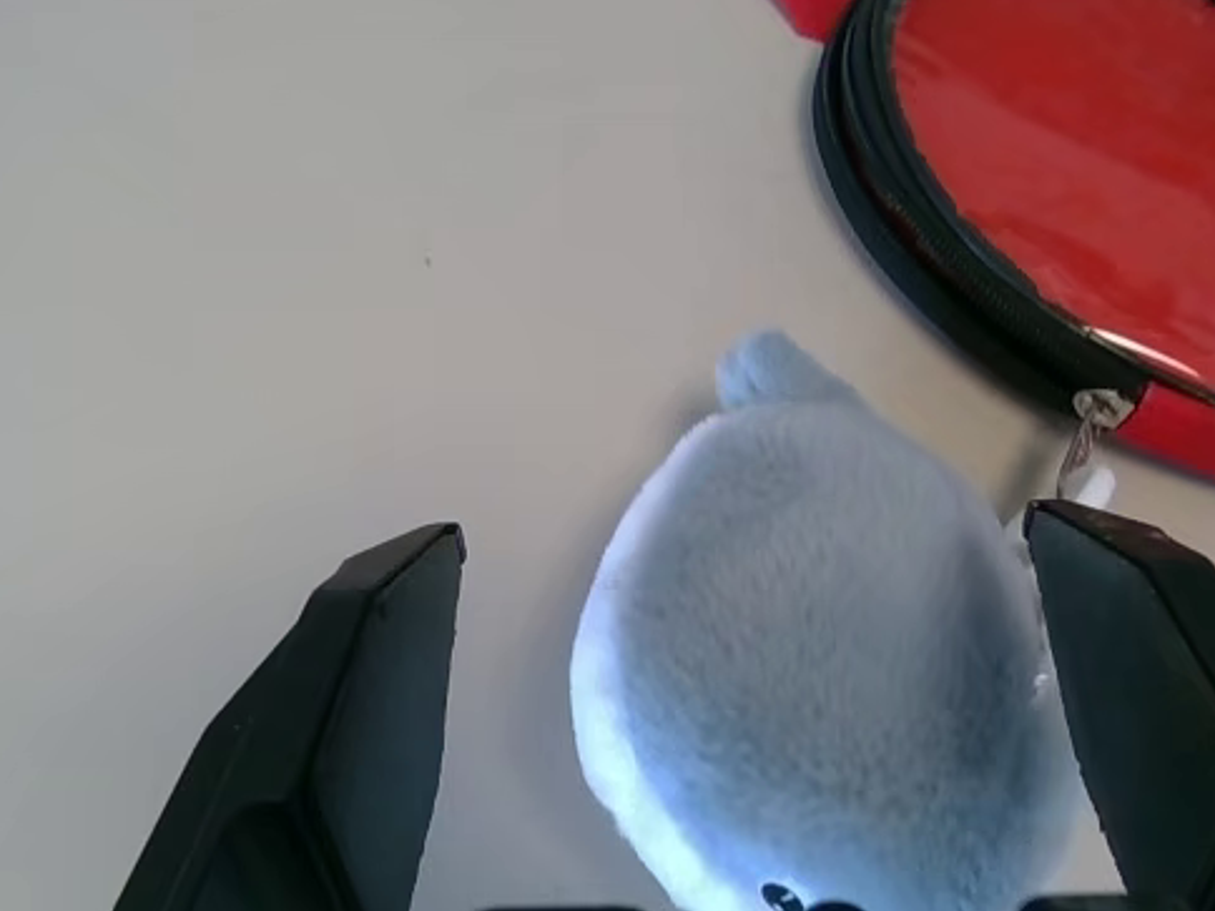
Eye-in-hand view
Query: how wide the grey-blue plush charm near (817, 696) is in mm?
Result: Approximately 74 mm.
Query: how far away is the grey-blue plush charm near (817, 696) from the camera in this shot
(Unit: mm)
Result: Approximately 132 mm.
